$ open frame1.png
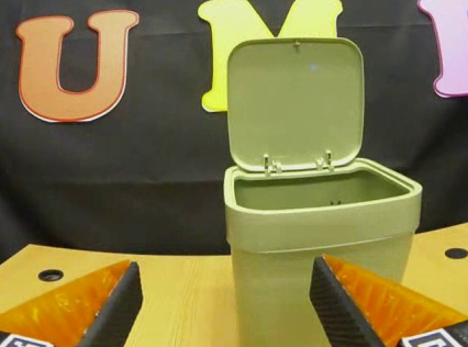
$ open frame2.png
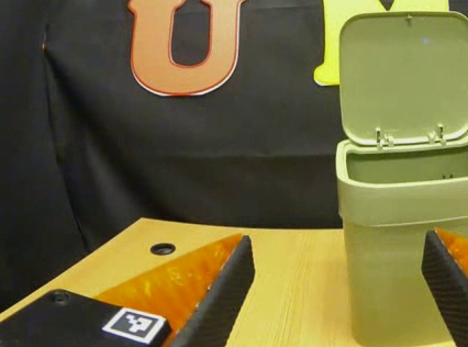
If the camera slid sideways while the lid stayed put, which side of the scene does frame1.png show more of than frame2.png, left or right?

right

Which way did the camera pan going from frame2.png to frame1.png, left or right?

right

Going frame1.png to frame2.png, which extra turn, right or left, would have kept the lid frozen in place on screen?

right

